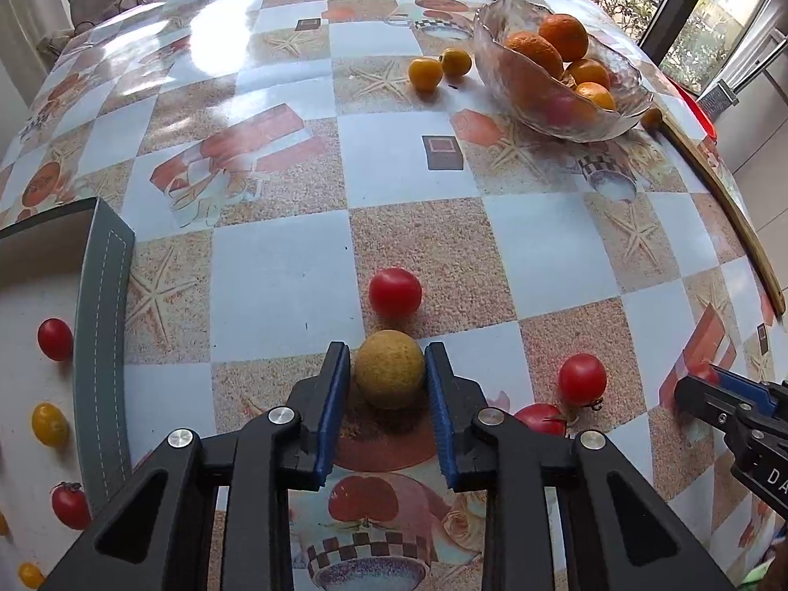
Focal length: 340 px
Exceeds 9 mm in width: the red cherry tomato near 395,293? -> yes
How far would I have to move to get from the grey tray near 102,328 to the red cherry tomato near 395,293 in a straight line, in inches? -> roughly 5.0 in
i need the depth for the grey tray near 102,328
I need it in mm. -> roughly 105 mm
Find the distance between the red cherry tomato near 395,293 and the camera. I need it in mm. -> roughly 124 mm
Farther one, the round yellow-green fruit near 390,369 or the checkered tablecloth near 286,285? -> the checkered tablecloth
